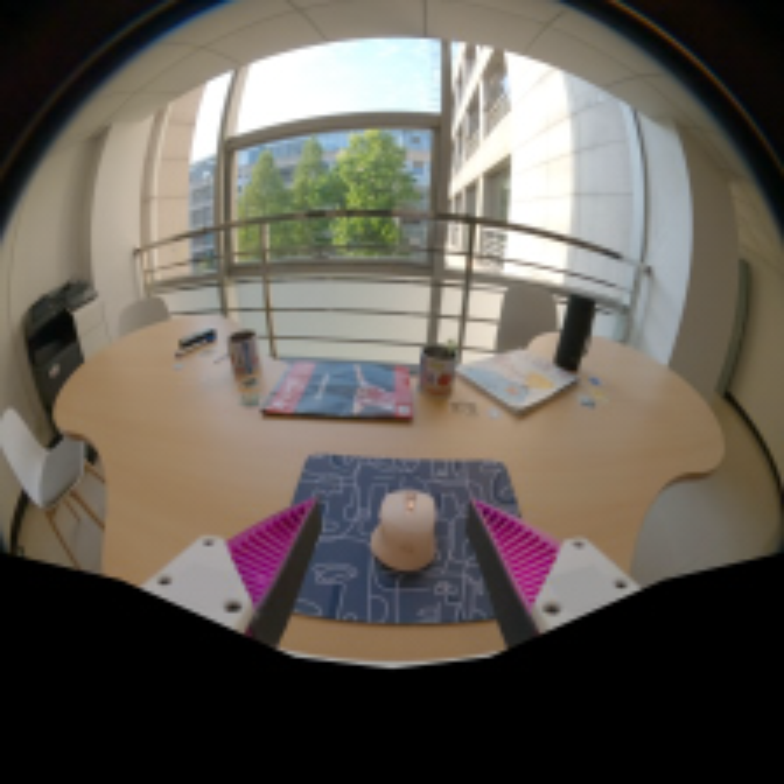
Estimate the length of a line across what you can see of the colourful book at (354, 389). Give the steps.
Real size ≈ 27.8 cm
Opposite edges: (278, 387), (411, 392)
Size in pixels = √((411 − 278)² + (392 − 387)²) = 133 px
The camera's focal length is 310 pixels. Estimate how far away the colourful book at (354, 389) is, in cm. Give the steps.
Depth = focal length × real size ÷ size in pixels = 310 × 27.8 ÷ 133 = 64.8 cm
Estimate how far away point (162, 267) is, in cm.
191.1
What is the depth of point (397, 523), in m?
0.309
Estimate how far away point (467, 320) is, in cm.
187.9
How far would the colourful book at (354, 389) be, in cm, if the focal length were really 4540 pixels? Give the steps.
Depth = focal length × real size ÷ size in pixels = 4540 × 27.8 ÷ 133 = 949.0 cm
